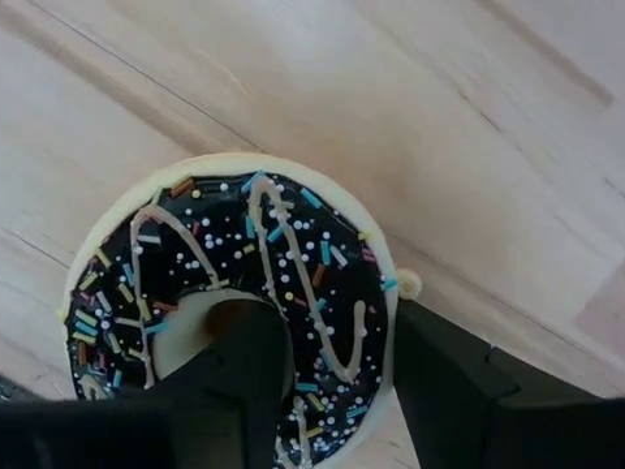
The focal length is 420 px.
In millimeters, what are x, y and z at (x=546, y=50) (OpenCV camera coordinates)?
(57, -45, 105)

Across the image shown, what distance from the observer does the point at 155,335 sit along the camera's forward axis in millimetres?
87

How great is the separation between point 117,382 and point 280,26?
90 mm

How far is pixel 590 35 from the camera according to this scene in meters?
0.104

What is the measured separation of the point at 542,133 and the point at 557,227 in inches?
0.98

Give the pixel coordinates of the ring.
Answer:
[345,326]

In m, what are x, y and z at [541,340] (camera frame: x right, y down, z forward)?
(0.063, 0.029, 0.120)

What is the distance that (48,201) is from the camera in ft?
0.365

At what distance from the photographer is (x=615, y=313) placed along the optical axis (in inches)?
4.65

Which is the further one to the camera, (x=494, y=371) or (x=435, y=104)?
(x=435, y=104)

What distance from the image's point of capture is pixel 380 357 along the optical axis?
91 mm

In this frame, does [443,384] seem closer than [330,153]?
Yes

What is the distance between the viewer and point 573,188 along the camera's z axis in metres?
0.112

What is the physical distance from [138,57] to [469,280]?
0.103m

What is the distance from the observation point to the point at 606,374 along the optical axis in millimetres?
122

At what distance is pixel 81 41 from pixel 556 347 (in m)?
0.150

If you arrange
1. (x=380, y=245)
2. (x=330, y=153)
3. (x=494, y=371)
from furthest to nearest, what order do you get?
(x=330, y=153)
(x=380, y=245)
(x=494, y=371)

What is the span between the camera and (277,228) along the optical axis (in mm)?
84

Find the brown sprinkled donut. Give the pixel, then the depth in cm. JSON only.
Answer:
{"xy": [228, 300], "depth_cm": 9.0}
